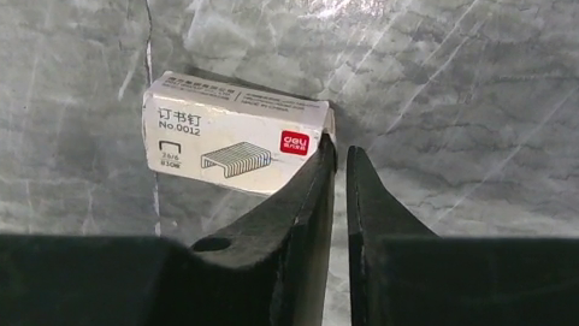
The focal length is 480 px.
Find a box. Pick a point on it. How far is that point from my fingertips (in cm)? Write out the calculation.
Where the fingertips would meet: at (339, 156), depth ≈ 14.9 cm
Box: at (234, 136), depth ≈ 14.5 cm
Forward = object depth − fingertip depth = 14.5 − 14.9 = -0.4 cm
Right of the fingertips ≈ -3.2 cm
Down from the fingertips ≈ -0.7 cm
Distance = √(forward² + right² + down²) = √((-0.4)² + (-3.2)² + (-0.7)²) = 3.3 cm
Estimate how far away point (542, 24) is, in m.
0.124
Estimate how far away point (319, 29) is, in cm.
14.1
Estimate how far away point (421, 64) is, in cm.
13.8
